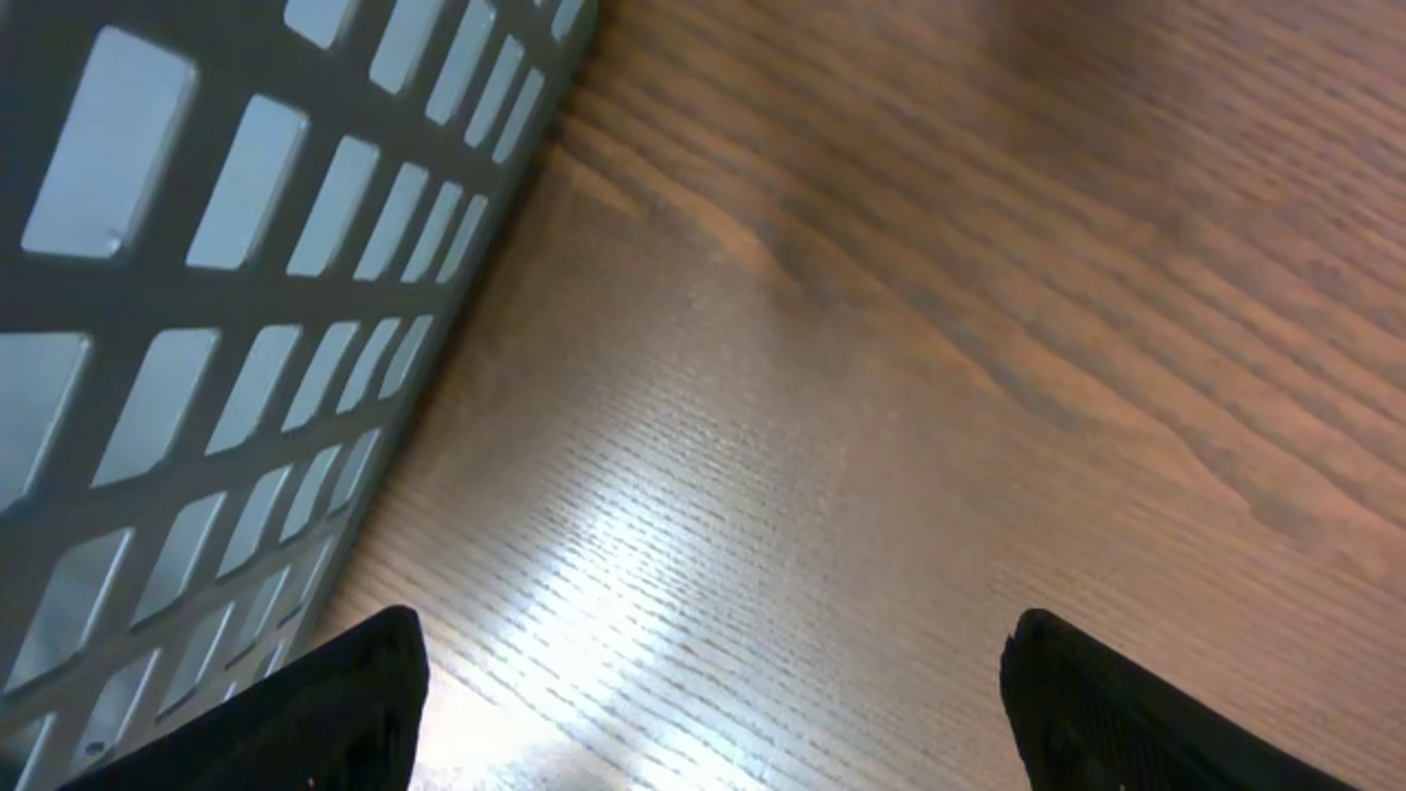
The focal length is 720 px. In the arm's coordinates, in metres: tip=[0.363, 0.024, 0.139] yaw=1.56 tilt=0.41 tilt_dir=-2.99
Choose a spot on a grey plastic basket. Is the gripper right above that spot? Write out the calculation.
Grey plastic basket: pixel (201, 288)
Going straight down, the gripper lands at: (736, 473)
Gap right in the picture ≈ -0.075 m
Gap up in the picture ≈ 0.047 m
Picture right, in the arm's axes = (cos(yaw), sin(yaw)) = (cos(1.56), sin(1.56)) = (0.011, 1.000)
Picture up, in the arm's axes = (-sin(yaw), cos(yaw)) = (-1.000, 0.011)
Move = gap right × picture right + gap up × picture up = -0.075 × (0.011, 1.000) + 0.047 × (-1.000, 0.011) = (-0.048, -0.074) m
Goal = tip + move = (0.363, 0.024) + (-0.048, -0.074) = (0.315, -0.050) m
Distance to move = √((-0.048)² + (-0.074)²) = 0.088 m
Lined up (within 0.02 m)? 0.088 ≥ 0.02, so no
